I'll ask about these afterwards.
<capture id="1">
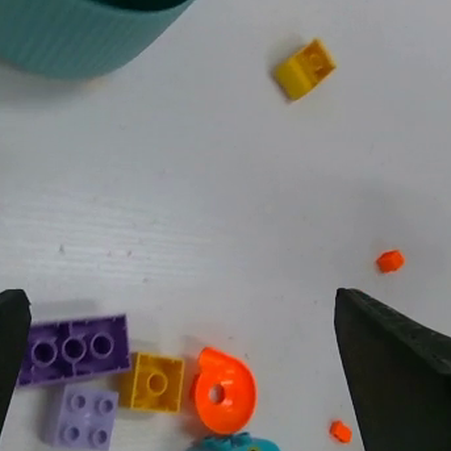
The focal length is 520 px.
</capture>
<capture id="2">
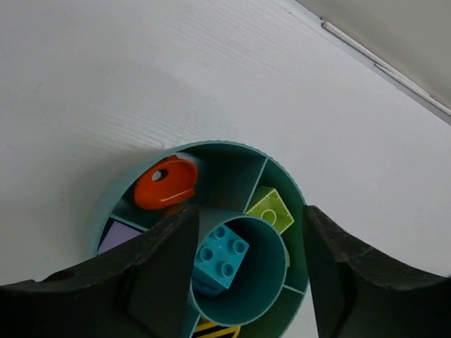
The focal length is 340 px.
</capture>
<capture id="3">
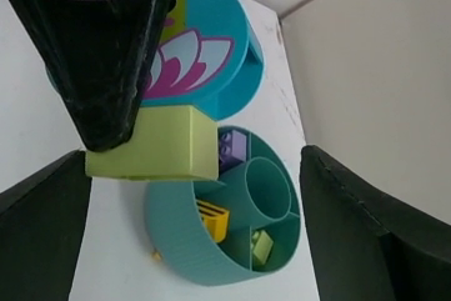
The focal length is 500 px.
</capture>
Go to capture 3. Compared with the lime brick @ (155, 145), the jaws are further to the right in the image.
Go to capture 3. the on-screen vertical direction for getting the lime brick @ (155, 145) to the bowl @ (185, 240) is down
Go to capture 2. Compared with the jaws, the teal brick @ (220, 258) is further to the left in the image.
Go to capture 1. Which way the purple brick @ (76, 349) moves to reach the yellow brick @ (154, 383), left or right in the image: right.
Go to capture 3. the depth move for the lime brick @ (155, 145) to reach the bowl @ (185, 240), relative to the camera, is farther
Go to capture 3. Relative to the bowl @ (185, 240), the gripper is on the right.
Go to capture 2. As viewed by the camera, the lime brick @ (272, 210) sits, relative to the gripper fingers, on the right.
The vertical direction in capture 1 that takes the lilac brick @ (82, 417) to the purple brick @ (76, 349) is up.
